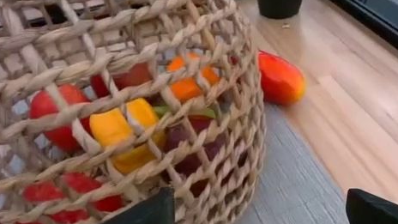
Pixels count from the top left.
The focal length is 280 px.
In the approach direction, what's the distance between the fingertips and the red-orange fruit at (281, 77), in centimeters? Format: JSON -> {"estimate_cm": 26.3}
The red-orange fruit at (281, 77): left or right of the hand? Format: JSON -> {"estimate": "right"}
